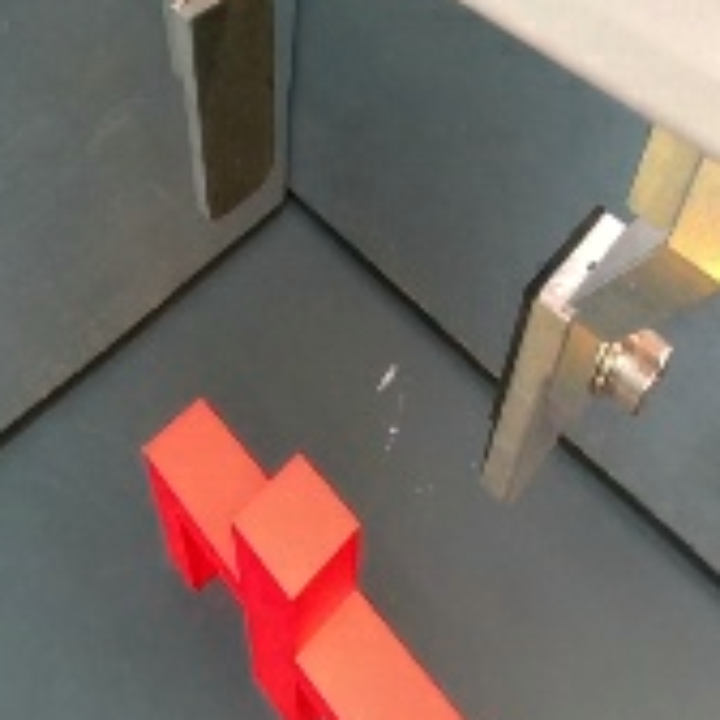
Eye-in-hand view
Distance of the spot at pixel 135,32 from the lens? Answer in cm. 38.4 cm
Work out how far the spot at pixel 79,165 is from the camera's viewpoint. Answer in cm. 36.5 cm
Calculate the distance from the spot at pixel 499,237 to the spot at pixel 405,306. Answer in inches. 2.8 in
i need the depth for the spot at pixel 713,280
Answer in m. 0.095 m
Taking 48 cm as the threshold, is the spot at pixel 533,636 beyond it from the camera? no
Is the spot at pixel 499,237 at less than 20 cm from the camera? no
